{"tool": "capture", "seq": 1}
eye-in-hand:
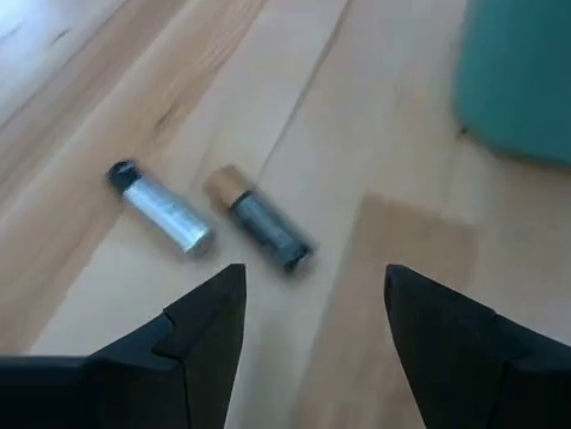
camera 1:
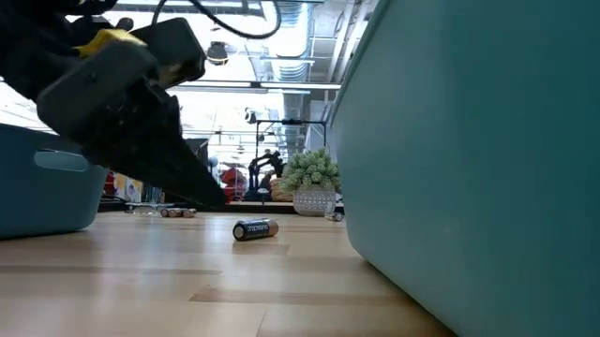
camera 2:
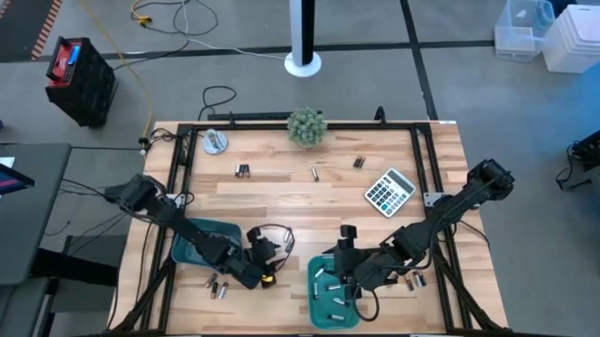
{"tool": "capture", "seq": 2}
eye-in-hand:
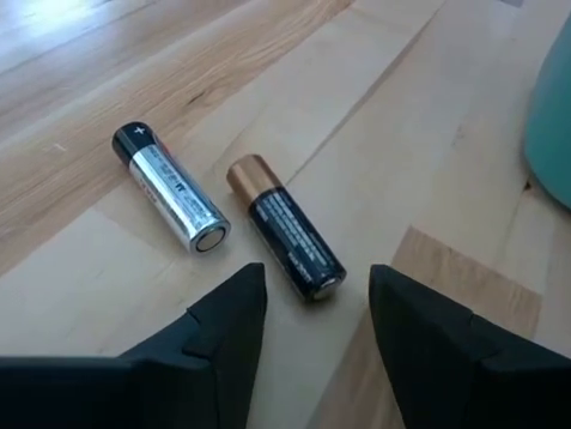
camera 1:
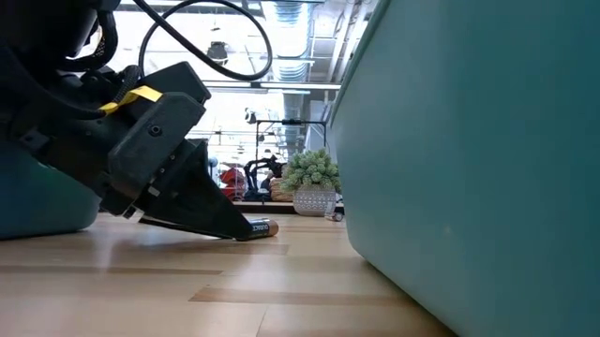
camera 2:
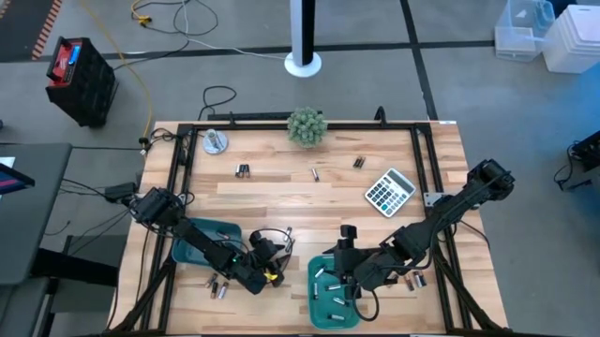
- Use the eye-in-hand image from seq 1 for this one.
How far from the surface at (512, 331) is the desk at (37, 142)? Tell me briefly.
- It's about 191 mm.
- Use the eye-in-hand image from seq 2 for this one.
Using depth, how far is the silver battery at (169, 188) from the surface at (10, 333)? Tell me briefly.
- 53 mm or so.
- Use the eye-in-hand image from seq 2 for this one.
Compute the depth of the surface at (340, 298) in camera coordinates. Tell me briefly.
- 111 mm.
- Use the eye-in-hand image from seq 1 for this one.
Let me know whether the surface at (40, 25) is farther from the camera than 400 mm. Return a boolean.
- false
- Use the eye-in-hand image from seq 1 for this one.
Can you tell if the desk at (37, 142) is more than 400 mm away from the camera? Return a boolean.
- false
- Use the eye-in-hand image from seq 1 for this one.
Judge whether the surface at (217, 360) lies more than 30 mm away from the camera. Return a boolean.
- true
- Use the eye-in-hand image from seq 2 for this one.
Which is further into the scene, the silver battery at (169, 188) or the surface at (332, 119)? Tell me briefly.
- The surface at (332, 119), I'd say.
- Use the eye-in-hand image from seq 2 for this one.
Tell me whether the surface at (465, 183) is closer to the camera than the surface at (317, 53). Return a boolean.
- true
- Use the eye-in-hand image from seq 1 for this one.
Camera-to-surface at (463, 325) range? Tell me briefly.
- It's about 70 mm away.
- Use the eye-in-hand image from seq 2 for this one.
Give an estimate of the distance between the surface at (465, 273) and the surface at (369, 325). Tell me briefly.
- They're about 37 mm apart.
